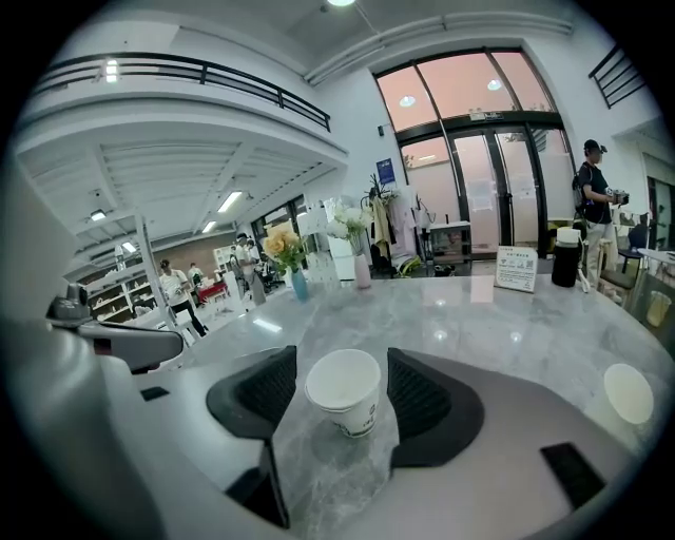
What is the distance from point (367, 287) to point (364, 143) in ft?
10.950

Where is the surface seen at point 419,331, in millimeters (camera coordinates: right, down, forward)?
(160, 124, 297)

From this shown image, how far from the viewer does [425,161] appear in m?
2.450

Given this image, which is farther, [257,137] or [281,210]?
[281,210]

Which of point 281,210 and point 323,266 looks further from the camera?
point 281,210

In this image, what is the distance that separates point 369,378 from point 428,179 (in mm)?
3429

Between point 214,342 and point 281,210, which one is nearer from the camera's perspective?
point 214,342

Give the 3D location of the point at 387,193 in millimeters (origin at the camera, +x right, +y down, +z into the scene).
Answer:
(828, -1390, 2613)

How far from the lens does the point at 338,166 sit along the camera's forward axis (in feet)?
9.680

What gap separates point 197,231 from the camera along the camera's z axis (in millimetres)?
4228

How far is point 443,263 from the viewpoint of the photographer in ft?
8.883

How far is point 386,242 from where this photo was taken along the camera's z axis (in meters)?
2.341

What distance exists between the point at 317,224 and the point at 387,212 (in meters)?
1.454

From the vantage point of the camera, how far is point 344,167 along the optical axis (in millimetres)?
3018

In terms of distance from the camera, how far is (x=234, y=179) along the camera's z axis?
8.591 feet

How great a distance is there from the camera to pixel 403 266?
108.58 inches

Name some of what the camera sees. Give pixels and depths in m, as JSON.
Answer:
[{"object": "white paper cup", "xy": [345, 391], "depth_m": 0.115}]

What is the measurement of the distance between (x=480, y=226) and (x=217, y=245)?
24.053ft
